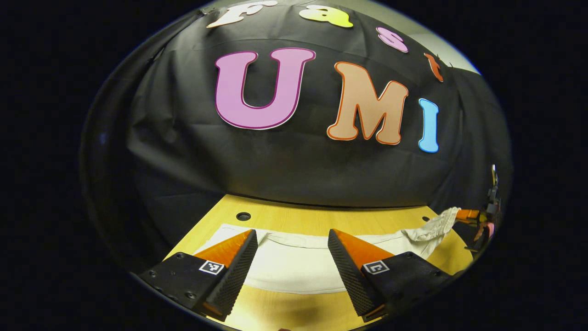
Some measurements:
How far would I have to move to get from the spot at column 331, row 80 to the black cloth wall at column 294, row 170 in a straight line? About 35.1 centimetres apart.
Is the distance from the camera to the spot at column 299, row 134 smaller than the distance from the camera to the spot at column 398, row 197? Yes.
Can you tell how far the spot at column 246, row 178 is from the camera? Close to 51.2 centimetres.
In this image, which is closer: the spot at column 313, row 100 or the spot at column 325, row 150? The spot at column 313, row 100 is nearer the lens.
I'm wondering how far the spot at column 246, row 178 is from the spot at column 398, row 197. Roughly 65.4 centimetres in a straight line.
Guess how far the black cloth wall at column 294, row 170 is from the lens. Somewhere near 48.8 centimetres.
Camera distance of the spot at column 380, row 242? It's about 36.9 centimetres away.
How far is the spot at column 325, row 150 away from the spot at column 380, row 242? approx 40.2 centimetres
